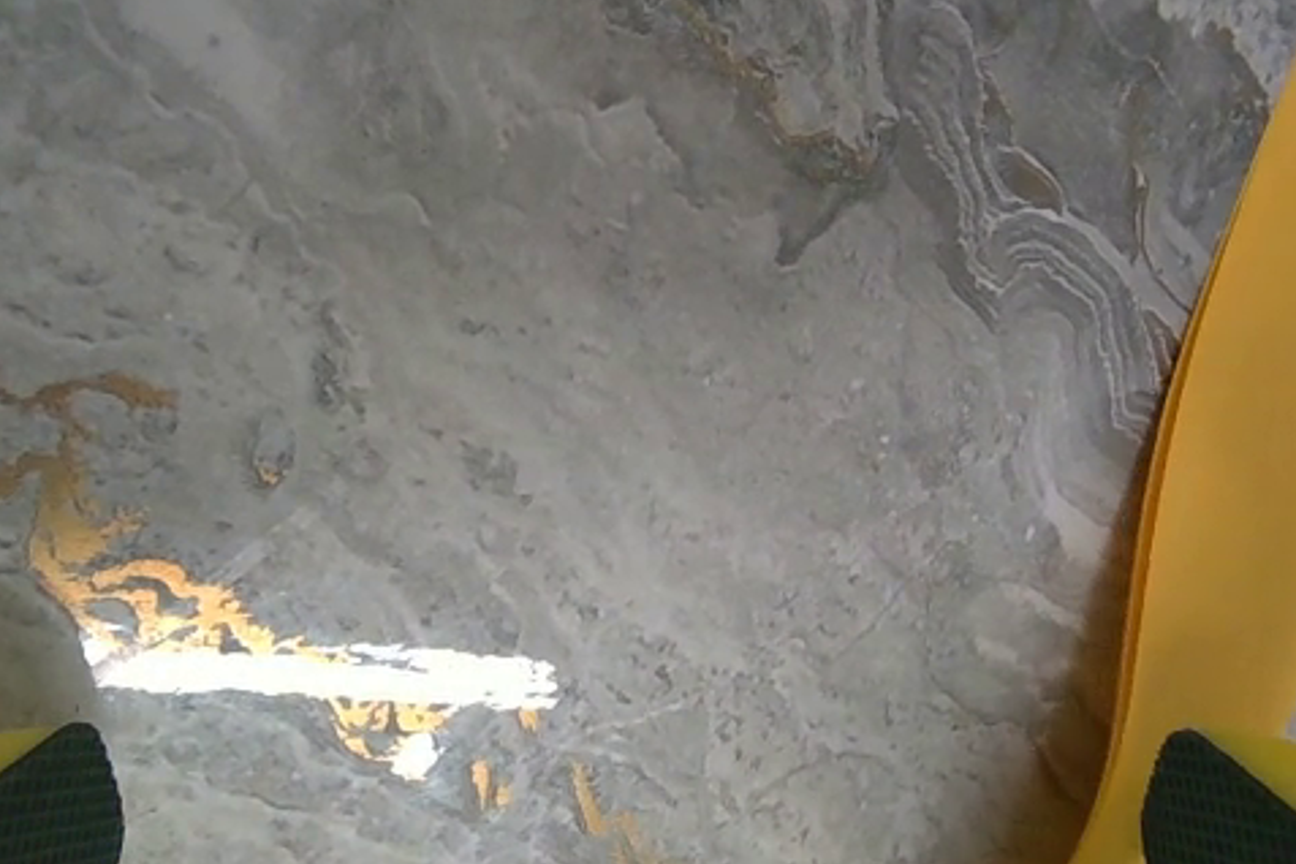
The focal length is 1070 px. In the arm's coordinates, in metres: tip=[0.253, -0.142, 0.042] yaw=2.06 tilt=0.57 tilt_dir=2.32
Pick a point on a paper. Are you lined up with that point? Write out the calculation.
Paper: at (1294, 471)
Spot straight below the gripper: (475, 625)
Gap right in the picture ≈ 0.173 m
Gap up in the picture ≈ -0.017 m (as if seen from straight overhead; perspective puts the point's pixel above the landing spot)
Picture right, in the arm's axes = (cos(yaw), sin(yaw)) = (cos(2.06), sin(2.06)) = (-0.470, 0.883)
Picture up, in the arm's axes = (-sin(yaw), cos(yaw)) = (-0.883, -0.470)
Move = gap right × picture right + gap up × picture up = 0.173 × (-0.470, 0.883) + (-0.017) × (-0.883, -0.470) = (-0.066, 0.161) m
Target = tip + move = (0.253, -0.142) + (-0.066, 0.161) = (0.187, 0.019) m
Length of the move = √((-0.066)² + 0.161²) = 0.174 m
Lined up (within 0.02 m)? 0.174 ≥ 0.02, so no
